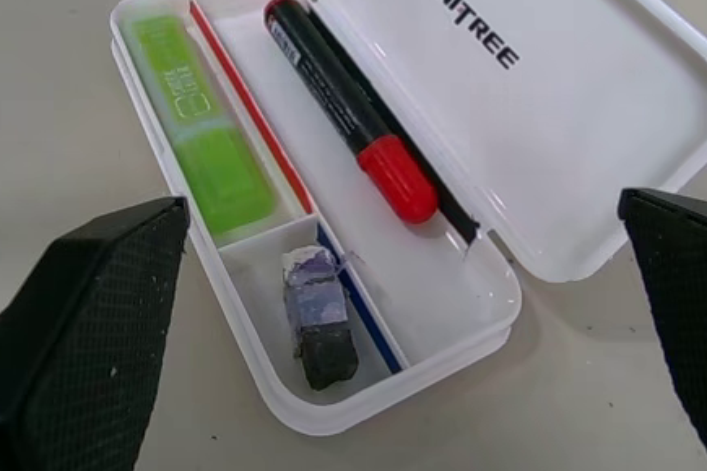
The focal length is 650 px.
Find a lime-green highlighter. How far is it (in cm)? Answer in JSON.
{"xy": [233, 194], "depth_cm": 23.1}
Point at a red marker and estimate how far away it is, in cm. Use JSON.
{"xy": [382, 153], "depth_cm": 23.9}
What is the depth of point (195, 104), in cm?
25.6
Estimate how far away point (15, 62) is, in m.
0.280
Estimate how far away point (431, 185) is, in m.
0.235
